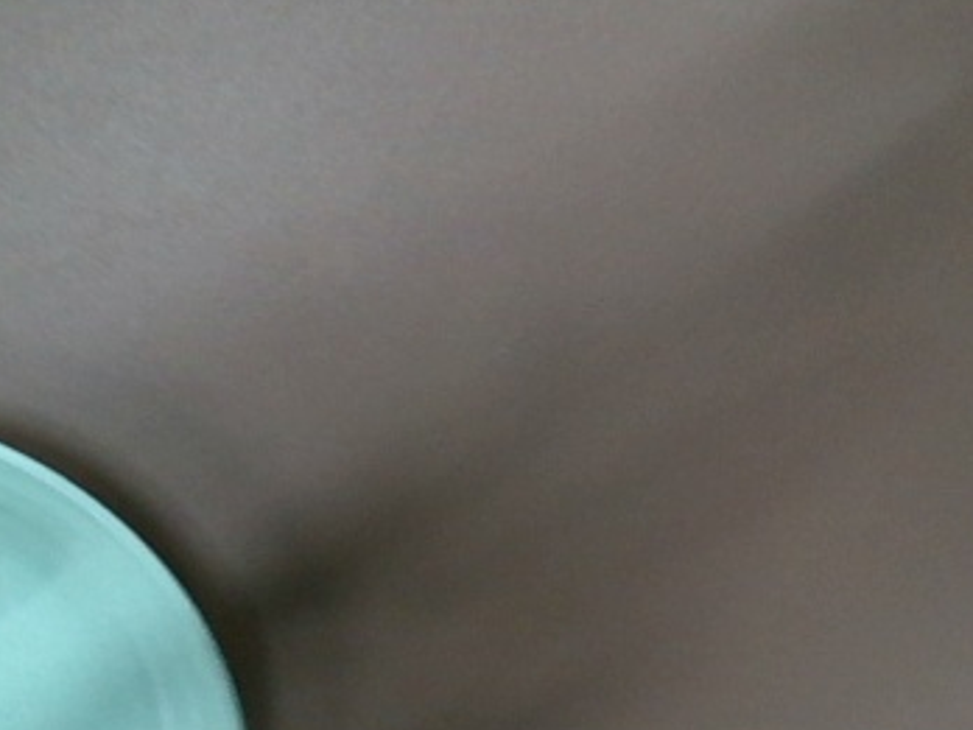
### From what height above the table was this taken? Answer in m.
0.292 m.

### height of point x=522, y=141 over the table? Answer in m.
0.000 m.

